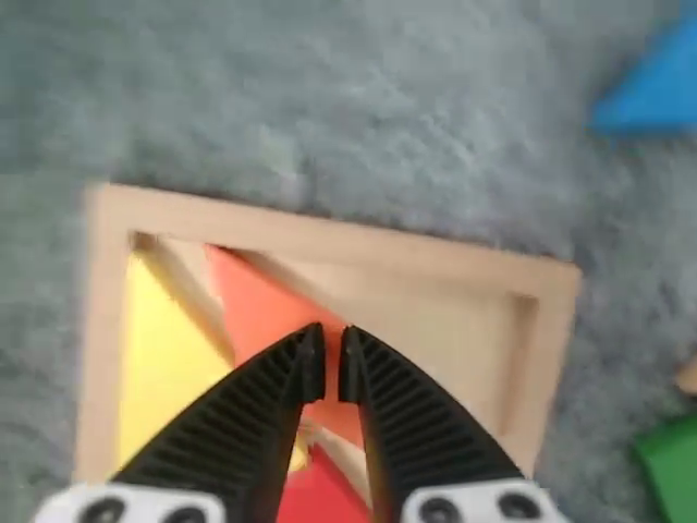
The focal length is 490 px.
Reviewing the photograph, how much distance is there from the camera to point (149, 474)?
0.08 meters

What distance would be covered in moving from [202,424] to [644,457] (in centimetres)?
13.5

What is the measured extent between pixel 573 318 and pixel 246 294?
0.10 m

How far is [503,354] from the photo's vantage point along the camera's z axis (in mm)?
148

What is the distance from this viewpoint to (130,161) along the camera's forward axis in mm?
137

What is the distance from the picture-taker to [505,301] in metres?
0.14

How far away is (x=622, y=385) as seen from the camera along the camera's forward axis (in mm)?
153

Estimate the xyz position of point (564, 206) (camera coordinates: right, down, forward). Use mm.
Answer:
(63, -14, 142)

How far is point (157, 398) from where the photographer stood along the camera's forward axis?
13.8 centimetres

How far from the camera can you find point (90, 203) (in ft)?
0.45

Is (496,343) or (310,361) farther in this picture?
(496,343)

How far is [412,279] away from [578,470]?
84mm

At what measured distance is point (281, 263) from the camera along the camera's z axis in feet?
0.46

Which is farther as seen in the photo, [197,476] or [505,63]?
[505,63]

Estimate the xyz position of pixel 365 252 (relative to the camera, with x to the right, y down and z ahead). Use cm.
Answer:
(0.6, -0.1, 13.4)

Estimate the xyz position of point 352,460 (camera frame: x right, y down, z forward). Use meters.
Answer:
(0.003, 0.061, 0.148)

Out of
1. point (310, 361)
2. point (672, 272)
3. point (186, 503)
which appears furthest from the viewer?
point (672, 272)

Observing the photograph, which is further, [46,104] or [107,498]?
[46,104]

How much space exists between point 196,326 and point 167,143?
0.05 meters

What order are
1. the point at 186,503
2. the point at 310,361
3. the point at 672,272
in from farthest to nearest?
the point at 672,272 > the point at 310,361 > the point at 186,503

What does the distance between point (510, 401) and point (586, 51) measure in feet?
0.33

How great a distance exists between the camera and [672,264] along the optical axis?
147 mm

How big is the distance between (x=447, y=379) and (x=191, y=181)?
0.10m
